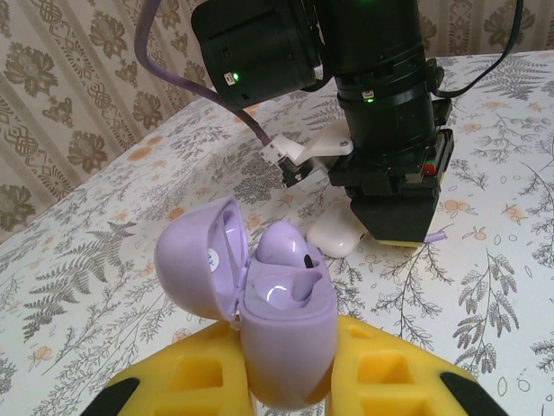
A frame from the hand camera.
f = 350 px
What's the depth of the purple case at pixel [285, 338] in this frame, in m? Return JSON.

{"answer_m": 0.064}

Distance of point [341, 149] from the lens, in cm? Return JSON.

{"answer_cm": 25.1}

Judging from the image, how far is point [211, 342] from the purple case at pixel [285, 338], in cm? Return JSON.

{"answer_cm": 1.9}

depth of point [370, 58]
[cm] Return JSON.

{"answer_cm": 19.8}

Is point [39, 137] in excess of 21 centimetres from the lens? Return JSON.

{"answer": true}

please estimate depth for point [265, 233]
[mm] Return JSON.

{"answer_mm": 93}

